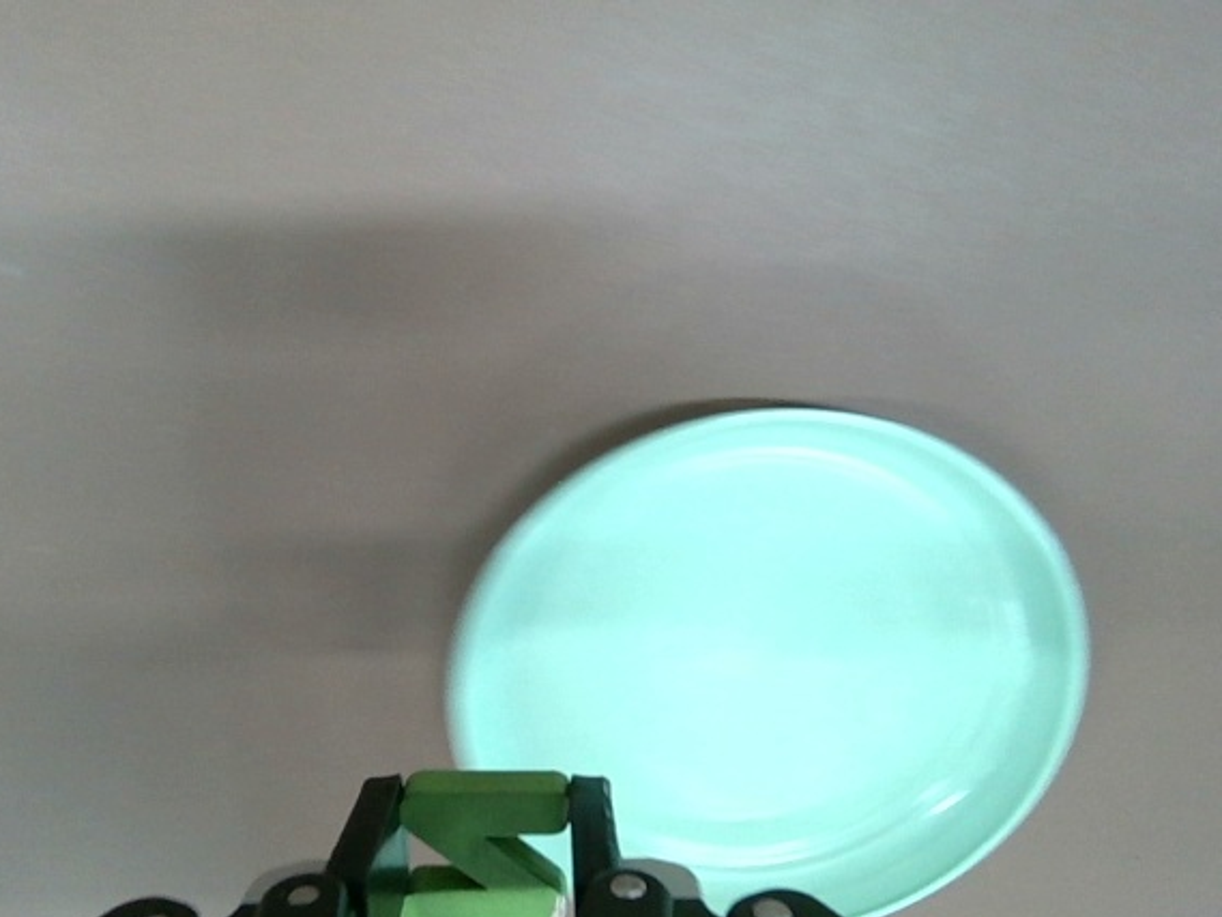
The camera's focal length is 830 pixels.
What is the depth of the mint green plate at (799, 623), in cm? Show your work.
Real size ≈ 19.0 cm
Edge pixels: (532, 506), (1040, 795)
Size in the image = sqrt((1040 - 532)^2 + (795 - 506)^2) = 584 px
Distance from the camera = focal length * real size / size in the image = 830 * 19.0 / 584 = 27.0 cm
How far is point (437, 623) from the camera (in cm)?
28.4
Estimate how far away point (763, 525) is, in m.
0.26
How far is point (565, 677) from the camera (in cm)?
28.4
